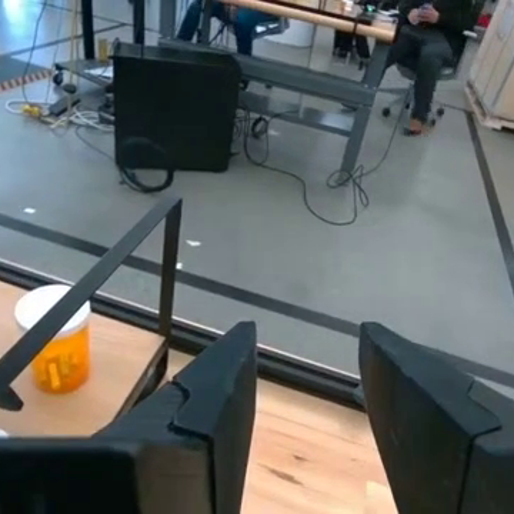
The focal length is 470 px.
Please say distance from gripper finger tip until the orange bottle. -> Around 10.4 in
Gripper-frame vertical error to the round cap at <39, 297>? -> 3.0 in down
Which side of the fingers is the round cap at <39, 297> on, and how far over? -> 6.5 in left
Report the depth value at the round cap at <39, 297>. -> Around 12.1 in
